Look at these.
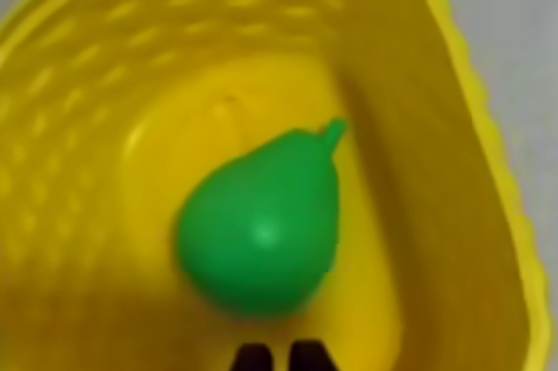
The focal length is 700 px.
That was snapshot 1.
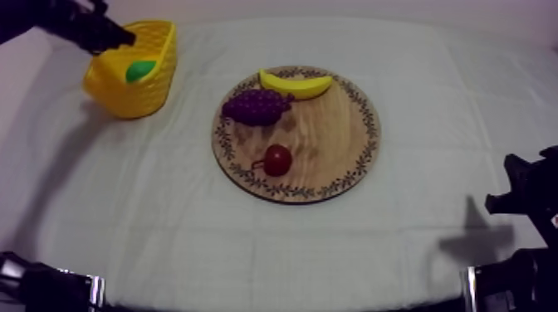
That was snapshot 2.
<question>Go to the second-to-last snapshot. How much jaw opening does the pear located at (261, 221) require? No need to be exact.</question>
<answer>It measures about 3 inches.</answer>
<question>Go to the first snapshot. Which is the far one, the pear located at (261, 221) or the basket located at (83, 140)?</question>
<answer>The basket is deeper.</answer>
